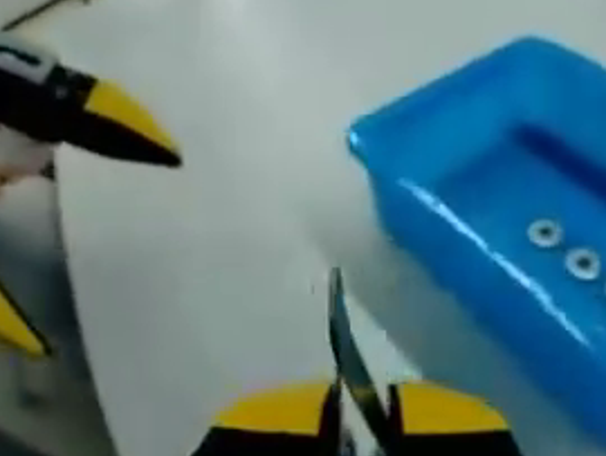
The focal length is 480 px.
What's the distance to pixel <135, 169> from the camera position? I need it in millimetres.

297 millimetres

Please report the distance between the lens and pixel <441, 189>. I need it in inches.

8.9 inches

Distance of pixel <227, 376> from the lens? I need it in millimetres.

190 millimetres

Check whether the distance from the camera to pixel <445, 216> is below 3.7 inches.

no

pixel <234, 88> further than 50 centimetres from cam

no

